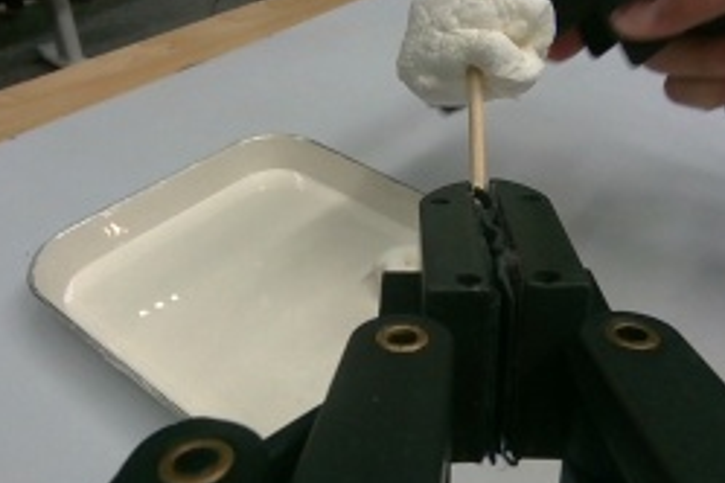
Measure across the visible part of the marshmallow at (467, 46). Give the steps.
Actual span ~ 4.9 cm
Edge pixels: (403, 46), (545, 46)
Span in the image = 545 - 403 = 142 px
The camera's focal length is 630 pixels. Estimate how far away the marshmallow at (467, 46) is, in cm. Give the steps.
Depth = focal length * actual span / span in the image = 630 * 4.9 / 142 = 21.7 cm
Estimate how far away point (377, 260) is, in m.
0.29
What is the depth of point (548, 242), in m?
0.09
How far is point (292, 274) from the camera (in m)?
0.28
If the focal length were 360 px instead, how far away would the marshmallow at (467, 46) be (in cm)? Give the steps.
Depth = focal length * actual span / span in the image = 360 * 4.9 / 142 = 12.4 cm
